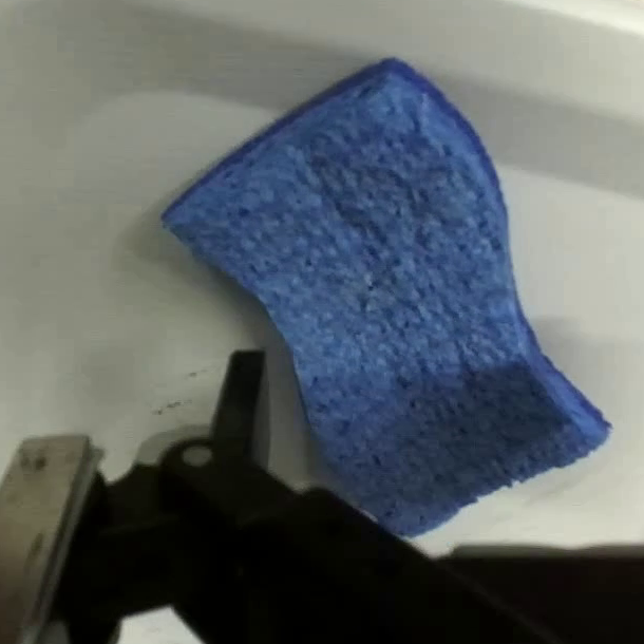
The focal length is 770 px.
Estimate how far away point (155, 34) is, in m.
0.174
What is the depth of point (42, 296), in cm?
20.4
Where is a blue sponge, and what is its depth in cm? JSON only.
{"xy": [386, 287], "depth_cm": 18.2}
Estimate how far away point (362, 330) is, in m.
0.188
